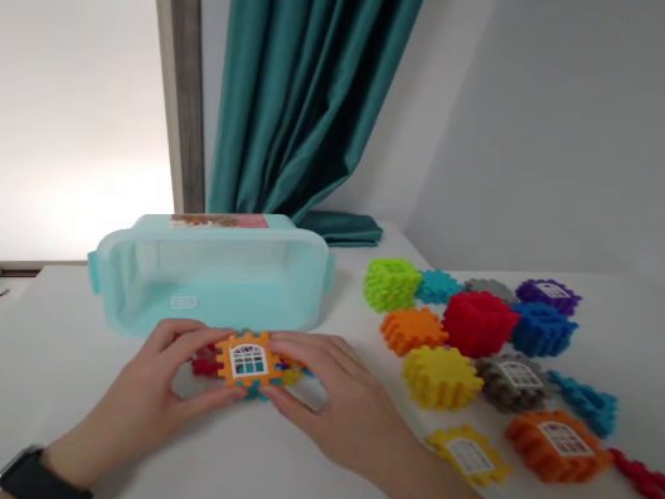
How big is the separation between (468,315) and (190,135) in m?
0.854

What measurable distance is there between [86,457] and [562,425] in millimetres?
392

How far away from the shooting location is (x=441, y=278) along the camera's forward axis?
0.606m

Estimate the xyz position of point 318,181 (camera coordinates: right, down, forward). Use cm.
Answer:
(-4.0, -24.4, 106.1)

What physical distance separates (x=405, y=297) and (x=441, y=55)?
35.30 inches

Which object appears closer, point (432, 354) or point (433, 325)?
point (432, 354)

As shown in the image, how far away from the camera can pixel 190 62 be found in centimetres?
81.0

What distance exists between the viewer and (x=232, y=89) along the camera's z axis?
0.763 meters

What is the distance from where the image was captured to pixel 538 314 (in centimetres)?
54.2

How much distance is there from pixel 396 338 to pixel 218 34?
2.939ft

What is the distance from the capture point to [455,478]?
1.111 ft

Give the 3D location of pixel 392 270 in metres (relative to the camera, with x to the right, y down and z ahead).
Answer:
(0.070, 0.031, 0.538)

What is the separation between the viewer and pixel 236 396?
1.112ft

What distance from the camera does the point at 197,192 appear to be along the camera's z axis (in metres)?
1.107

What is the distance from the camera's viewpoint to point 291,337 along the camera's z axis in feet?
1.132

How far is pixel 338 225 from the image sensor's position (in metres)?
1.196

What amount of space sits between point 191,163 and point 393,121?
617mm

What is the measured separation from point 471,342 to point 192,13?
0.947 metres

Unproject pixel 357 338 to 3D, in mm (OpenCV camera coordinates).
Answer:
(25, 147, 555)
